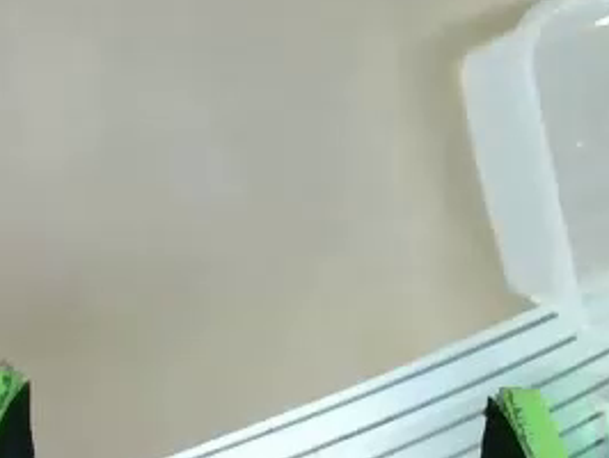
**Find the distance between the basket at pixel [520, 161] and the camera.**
around 0.476 m

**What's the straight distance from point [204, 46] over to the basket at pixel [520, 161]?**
around 0.197 m

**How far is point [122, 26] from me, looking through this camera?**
around 0.457 m

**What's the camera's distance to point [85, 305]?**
around 0.463 m

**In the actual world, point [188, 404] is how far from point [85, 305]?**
around 0.088 m

